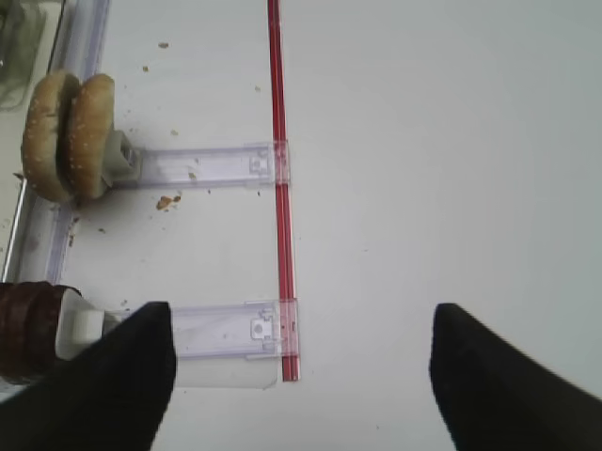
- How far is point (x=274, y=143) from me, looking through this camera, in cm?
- Around 38.2 cm.
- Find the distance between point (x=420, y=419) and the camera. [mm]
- I'd estimate 296 mm.
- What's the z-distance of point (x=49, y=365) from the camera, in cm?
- Maybe 25.2 cm.
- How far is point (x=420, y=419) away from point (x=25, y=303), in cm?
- I'd say 24.6 cm.
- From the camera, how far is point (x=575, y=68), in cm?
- It's about 42.4 cm away.
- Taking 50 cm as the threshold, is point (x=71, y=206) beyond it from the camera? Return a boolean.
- False
